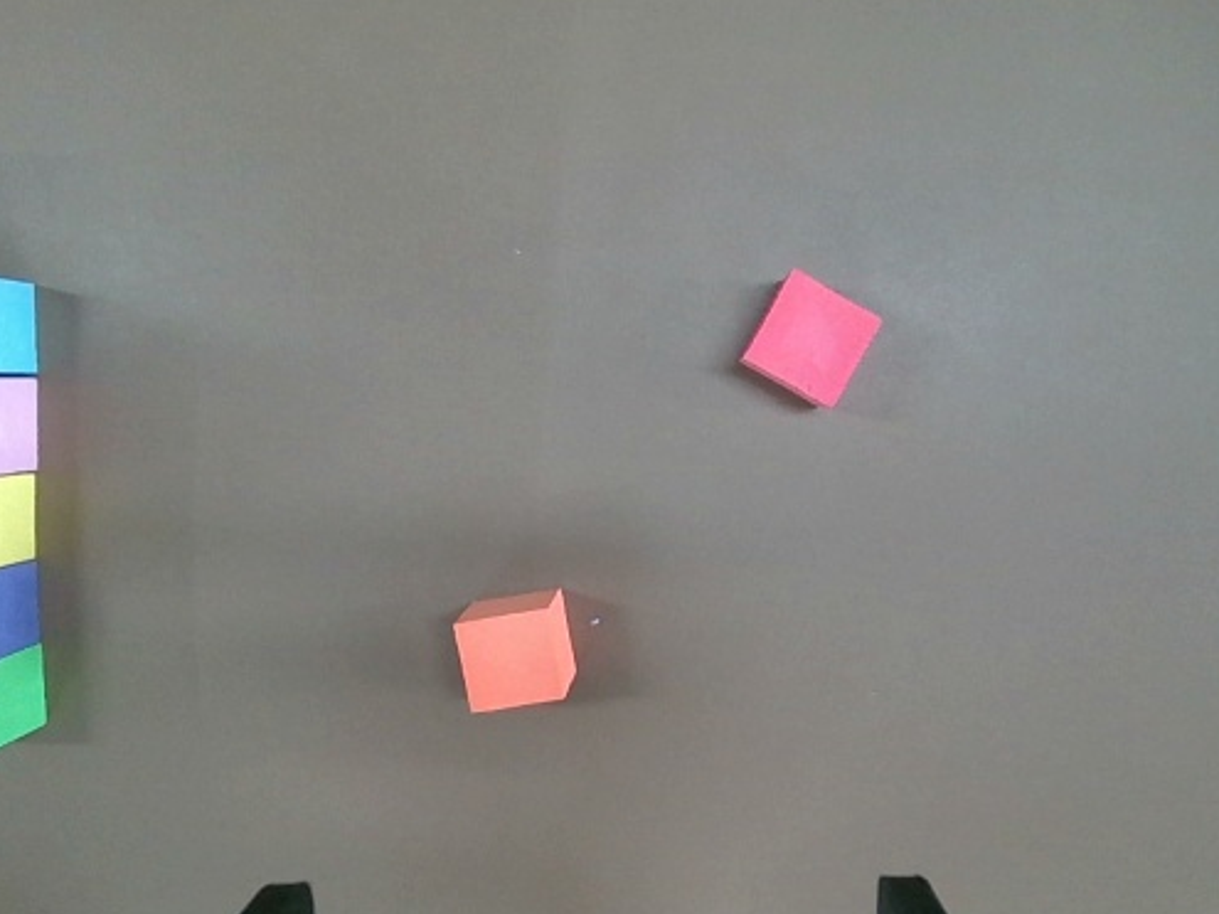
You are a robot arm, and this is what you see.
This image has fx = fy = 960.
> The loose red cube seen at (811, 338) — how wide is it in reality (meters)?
About 0.064m
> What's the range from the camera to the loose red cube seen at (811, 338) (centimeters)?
About 56.2cm
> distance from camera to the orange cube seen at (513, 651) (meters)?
About 0.595m
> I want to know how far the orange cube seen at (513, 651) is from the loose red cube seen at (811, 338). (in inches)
About 10.3in
